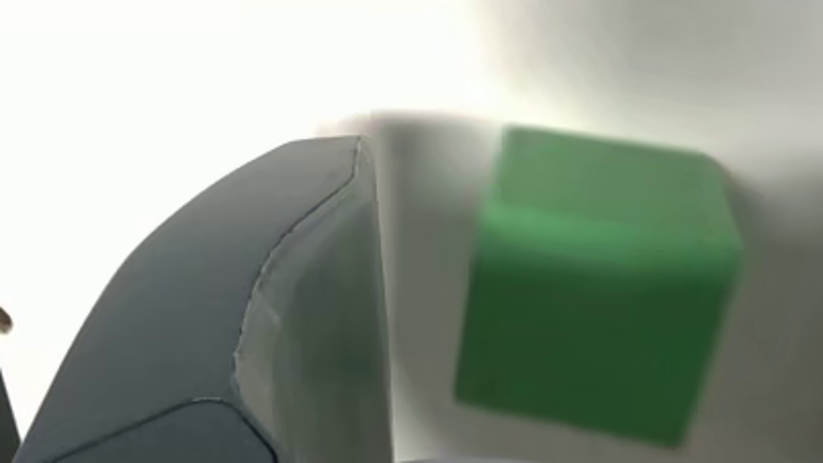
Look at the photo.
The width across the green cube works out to 0.04 meters.
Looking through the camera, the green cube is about 0.12 meters away.
